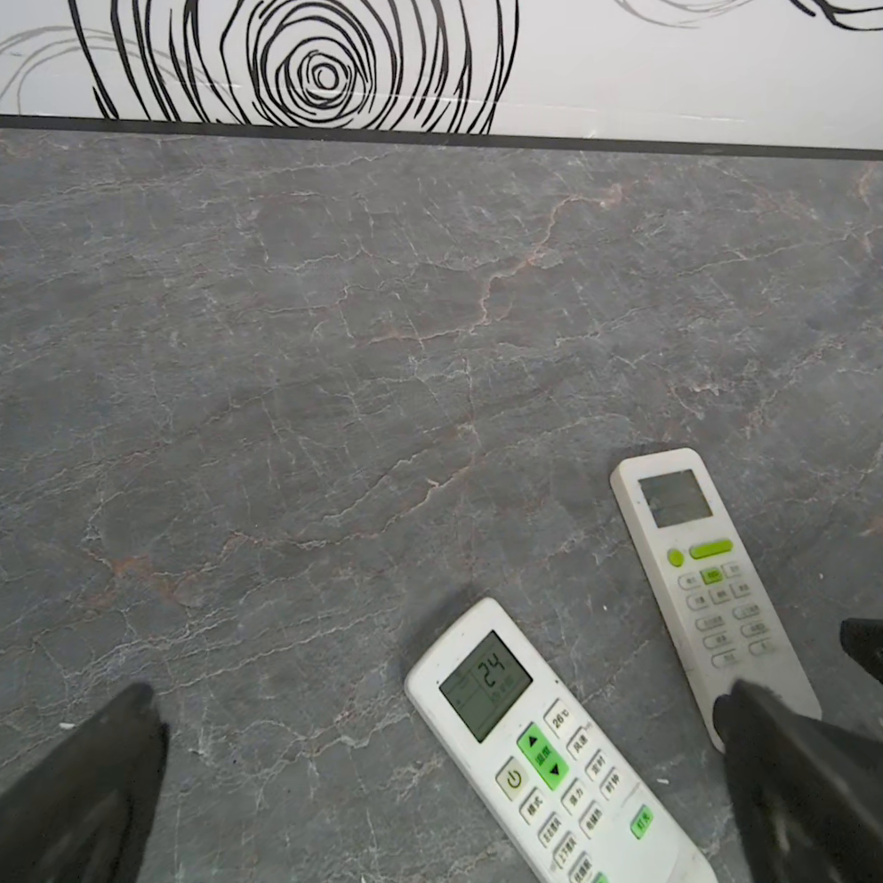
Along its own axes, the gripper should go toward the face-up remote near (597, 836) by 6 centimeters to the right and 18 centimeters down.
Looking down the gripper's axis, the fingertips are behind the face-up remote near (597, 836) by 7 centimeters.
